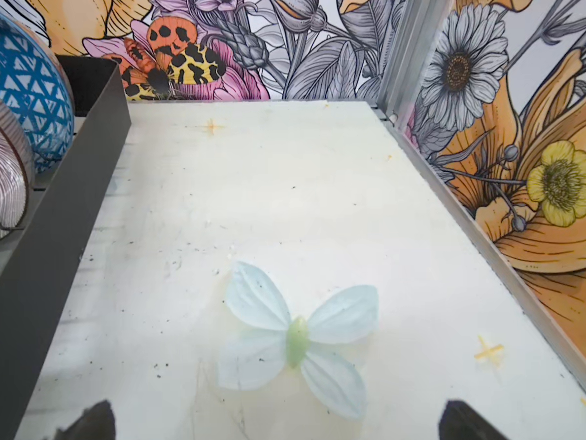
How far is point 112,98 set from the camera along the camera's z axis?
9.73 inches

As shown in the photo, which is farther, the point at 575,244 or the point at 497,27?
the point at 497,27

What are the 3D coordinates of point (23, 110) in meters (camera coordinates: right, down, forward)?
(-0.215, -0.081, 0.257)

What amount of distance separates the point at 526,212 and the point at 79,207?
0.366m

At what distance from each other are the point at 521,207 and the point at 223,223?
0.279m

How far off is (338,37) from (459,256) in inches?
11.59

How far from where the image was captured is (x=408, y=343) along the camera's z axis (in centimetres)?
21.2

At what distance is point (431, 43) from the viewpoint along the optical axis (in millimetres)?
419

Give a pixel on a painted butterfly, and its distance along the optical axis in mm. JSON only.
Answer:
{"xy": [296, 343], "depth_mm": 201}

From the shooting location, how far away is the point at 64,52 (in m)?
0.355

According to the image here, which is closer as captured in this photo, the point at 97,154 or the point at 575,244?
the point at 97,154

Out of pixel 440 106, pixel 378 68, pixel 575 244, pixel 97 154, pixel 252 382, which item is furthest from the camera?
pixel 378 68

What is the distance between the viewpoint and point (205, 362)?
0.185 m

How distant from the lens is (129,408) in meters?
0.164

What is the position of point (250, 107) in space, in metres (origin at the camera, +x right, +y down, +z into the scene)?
(-0.052, -0.123, 0.393)

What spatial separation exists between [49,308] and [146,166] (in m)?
0.161

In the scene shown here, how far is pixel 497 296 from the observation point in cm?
24.7

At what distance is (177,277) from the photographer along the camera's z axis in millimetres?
220
